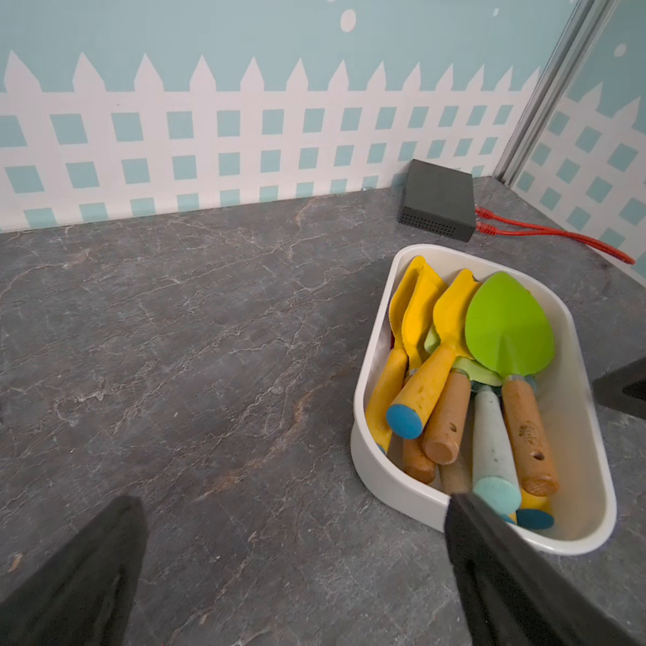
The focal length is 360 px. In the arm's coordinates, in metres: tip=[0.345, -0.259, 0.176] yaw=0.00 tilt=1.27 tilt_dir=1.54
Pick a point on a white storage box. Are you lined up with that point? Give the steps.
White storage box: at (584, 501)
Where the gripper would land, going straight down: (260, 622)
Offset right in the image ~ 0.198 m
Offset up in the image ~ 0.051 m
Image right, in the arm's axes = (cos(yaw), sin(yaw)) = (cos(0.00), sin(0.00)) = (1.000, 0.000)
Image up, in the arm's axes = (-sin(yaw), cos(yaw)) = (0.000, 1.000)
Move = offset right * image right + offset up * image up = 0.198 * (1.000, 0.000) + 0.051 * (0.000, 1.000) = (0.198, 0.051) m
New position = tip + move = (0.345, -0.259) + (0.198, 0.051) = (0.543, -0.208) m
Length of the move = sqrt(0.198**2 + 0.051**2) = 0.204 m
Lined up (within 0.02 m)? 0.204 >= 0.02, so no
